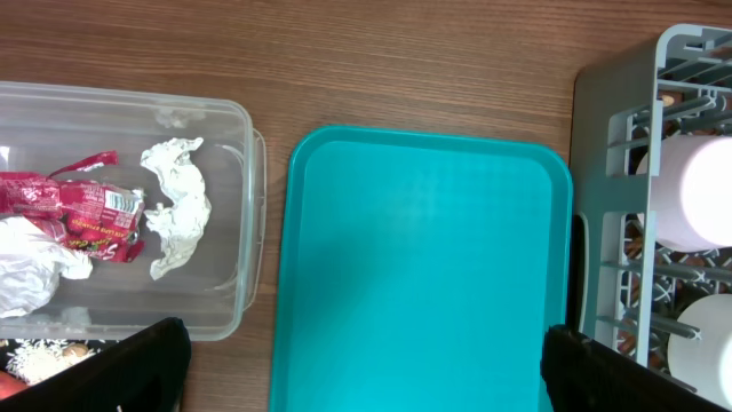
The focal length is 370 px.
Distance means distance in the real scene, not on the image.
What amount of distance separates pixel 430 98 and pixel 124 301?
0.381 meters

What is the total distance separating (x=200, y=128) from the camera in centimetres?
34.5

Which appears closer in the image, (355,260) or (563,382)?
(563,382)

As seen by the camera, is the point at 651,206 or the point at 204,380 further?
the point at 204,380

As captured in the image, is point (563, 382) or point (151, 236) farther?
point (151, 236)

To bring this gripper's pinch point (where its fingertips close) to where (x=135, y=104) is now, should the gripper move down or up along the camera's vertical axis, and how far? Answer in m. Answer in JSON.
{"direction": "up", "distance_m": 0.114}

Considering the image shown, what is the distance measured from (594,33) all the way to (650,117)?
0.163 m

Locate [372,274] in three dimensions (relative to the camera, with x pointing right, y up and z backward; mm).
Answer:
(5, -71, -395)

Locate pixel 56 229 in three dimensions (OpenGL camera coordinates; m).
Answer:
(-0.289, -0.020, -0.341)

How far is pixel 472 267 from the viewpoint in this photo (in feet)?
1.326

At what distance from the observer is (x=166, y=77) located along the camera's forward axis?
38.3 cm

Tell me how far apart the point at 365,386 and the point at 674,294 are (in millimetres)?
349

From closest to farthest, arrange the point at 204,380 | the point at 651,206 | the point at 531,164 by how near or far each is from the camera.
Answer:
the point at 651,206, the point at 204,380, the point at 531,164

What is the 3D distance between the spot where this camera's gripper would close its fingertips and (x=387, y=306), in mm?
309

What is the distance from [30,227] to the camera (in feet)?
1.096

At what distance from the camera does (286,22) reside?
15.59 inches

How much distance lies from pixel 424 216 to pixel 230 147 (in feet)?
0.705

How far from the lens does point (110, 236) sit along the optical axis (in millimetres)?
346

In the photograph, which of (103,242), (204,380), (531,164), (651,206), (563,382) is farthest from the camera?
(531,164)

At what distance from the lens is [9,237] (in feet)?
1.080

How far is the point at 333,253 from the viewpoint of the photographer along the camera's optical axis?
0.392m

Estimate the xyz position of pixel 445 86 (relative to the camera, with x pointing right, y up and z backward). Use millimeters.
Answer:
(86, 134, -409)

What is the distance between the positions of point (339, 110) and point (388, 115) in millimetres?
53

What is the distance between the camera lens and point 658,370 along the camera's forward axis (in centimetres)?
37.5

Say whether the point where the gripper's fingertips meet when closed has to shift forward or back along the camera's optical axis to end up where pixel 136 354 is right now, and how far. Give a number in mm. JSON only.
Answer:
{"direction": "back", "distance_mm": 21}

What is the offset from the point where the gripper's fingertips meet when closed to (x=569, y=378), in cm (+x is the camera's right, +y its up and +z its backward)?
(4.7, -0.5, 1.2)

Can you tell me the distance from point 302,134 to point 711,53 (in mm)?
404
